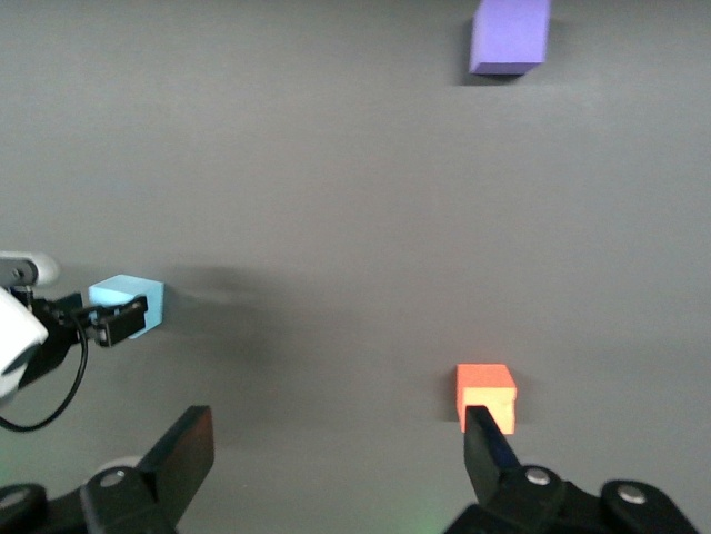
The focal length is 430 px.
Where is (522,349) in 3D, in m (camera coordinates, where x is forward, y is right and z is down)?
(0.553, 0.212, 0.105)

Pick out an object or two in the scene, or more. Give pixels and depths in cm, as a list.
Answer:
- blue block (131, 286): 55.3 cm

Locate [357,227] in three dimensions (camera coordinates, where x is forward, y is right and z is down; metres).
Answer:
(0.536, -0.001, -0.051)

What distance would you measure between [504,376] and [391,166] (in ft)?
0.964

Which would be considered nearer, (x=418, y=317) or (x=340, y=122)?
(x=340, y=122)

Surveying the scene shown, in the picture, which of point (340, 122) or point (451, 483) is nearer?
point (340, 122)

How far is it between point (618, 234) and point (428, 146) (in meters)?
0.249

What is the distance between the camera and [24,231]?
0.583 meters

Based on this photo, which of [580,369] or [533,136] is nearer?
[533,136]

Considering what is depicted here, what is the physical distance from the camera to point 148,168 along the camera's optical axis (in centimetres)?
54.4

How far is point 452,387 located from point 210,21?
0.542 m

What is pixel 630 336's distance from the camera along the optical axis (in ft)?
1.753

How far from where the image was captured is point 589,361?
1.793 ft

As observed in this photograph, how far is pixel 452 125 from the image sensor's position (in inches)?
19.54

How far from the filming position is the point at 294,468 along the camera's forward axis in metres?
0.631

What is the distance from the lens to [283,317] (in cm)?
57.4

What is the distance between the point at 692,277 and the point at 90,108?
30.14 inches

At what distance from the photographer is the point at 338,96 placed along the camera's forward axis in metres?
0.501
